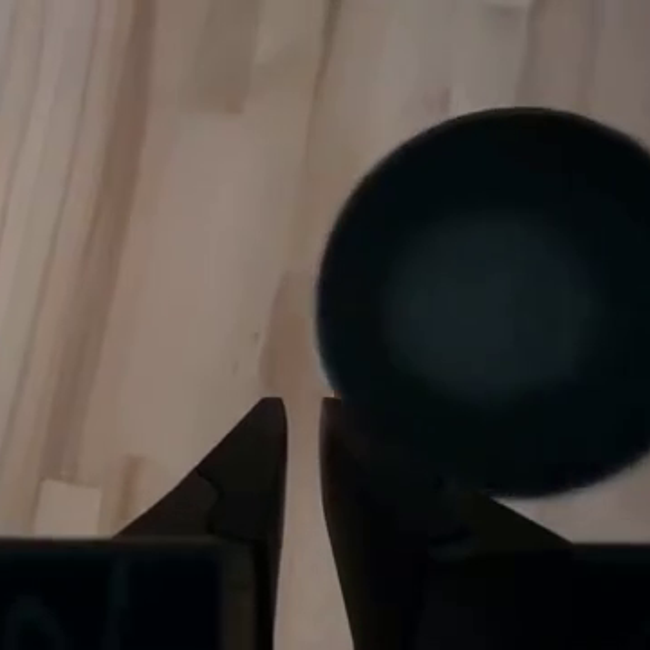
> Horizontal alignment with the black bowl at (517, 318) requires moving which way, left or right?
I'd say right.
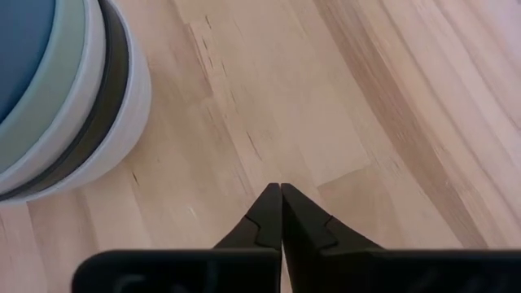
> Horizontal alignment with the mint green round bowl at (26, 123) requires moving which way, left or right?
I'd say left.
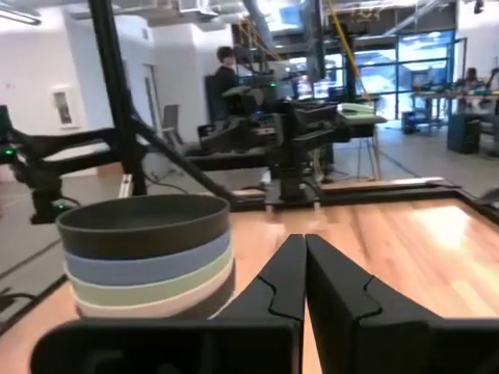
> Horizontal alignment with the top black bowl at (95, 234) requires moving which way, left or right?
I'd say left.
